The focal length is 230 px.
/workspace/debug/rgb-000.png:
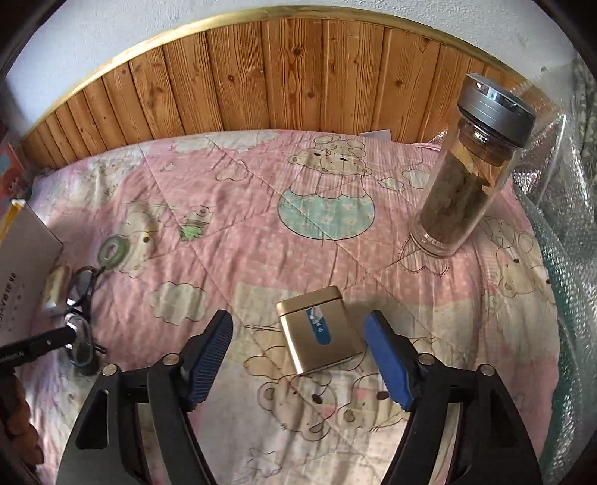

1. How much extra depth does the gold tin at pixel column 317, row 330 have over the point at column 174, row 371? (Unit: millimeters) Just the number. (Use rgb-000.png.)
75
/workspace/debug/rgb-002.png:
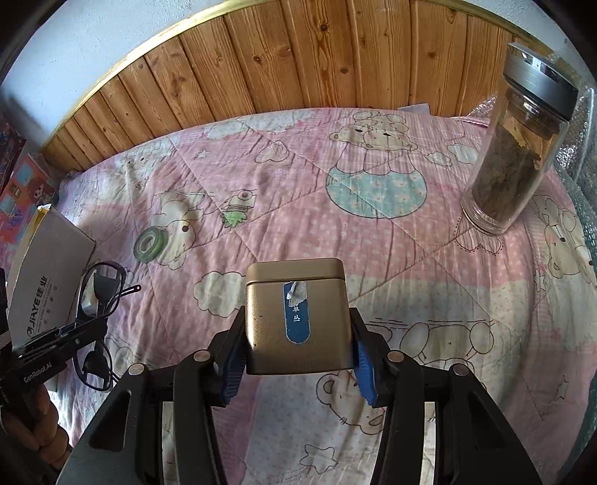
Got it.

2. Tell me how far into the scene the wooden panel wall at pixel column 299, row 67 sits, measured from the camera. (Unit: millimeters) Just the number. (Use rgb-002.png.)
276
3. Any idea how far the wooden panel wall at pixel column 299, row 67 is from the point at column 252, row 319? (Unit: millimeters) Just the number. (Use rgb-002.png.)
371
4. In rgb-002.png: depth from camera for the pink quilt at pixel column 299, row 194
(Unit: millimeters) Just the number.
241
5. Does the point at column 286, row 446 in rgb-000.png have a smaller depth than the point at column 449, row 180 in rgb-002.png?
Yep
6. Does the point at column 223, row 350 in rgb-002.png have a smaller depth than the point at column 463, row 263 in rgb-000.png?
Yep
